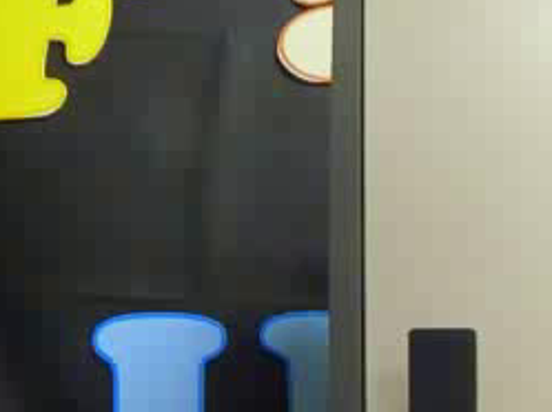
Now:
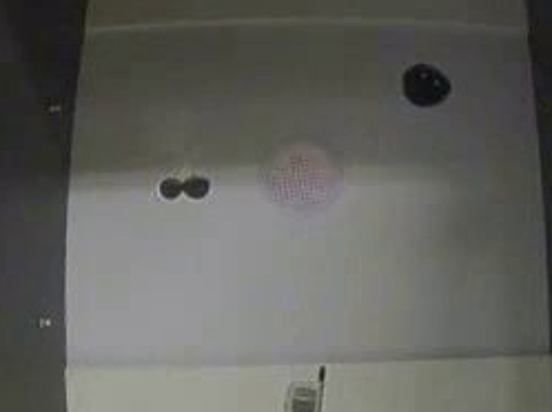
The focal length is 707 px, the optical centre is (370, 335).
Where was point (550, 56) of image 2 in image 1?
out of view
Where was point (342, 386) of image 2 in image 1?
out of view
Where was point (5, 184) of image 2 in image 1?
hidden
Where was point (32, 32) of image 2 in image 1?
hidden
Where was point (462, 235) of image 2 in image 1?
out of view
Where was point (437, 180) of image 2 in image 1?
out of view
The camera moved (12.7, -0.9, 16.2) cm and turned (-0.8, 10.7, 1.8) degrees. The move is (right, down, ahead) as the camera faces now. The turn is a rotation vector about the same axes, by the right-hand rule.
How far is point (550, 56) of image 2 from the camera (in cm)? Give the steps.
Same point in image 1: out of view, so can't triangulate
Depth by eye ≈ 49.7 cm
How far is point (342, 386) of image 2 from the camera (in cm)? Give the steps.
Same point in image 1: out of view, so can't triangulate
Depth by eye ≈ 51.0 cm
